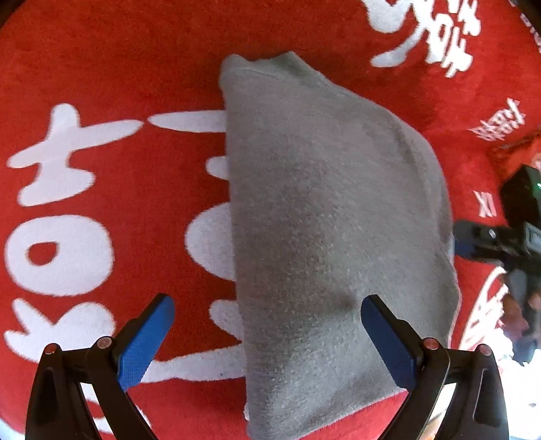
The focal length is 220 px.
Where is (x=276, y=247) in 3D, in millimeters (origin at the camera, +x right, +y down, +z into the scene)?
(3, 15, 120)

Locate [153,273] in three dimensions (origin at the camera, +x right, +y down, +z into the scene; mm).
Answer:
(-78, 35, 132)

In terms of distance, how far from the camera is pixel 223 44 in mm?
128

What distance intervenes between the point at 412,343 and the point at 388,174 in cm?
12.0

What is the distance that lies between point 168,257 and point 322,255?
98mm

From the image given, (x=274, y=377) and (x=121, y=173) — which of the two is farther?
(x=121, y=173)

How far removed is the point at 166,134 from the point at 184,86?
48mm

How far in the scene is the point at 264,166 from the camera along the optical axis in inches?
4.88

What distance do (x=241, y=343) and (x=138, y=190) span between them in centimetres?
13.1

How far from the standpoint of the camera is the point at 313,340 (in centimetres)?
10.7

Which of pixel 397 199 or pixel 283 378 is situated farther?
pixel 397 199

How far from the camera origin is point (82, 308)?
4.32 inches

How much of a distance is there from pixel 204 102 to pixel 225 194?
0.293 ft

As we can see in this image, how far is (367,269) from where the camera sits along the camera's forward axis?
12.4 centimetres

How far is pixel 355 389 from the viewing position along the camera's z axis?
11.8 cm

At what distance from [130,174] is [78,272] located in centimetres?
8.4

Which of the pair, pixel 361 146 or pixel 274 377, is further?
pixel 361 146

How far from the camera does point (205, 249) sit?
0.474 ft

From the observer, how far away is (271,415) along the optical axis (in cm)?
9.6

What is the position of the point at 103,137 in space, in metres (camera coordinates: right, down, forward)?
(-0.140, -0.072, 0.141)

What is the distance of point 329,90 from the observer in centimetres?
15.4
